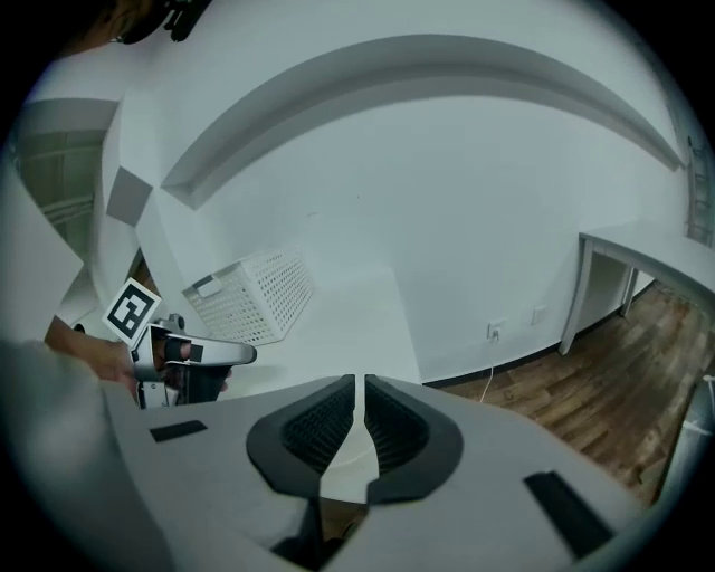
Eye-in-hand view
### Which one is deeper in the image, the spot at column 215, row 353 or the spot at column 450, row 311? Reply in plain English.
Measured from the camera, the farther of the spot at column 450, row 311 and the spot at column 215, row 353 is the spot at column 450, row 311.

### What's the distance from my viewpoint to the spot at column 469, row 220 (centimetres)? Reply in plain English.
The depth of the spot at column 469, row 220 is 49.4 cm.

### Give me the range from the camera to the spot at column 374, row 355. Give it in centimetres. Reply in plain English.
Looking through the camera, the spot at column 374, row 355 is about 27.1 cm away.

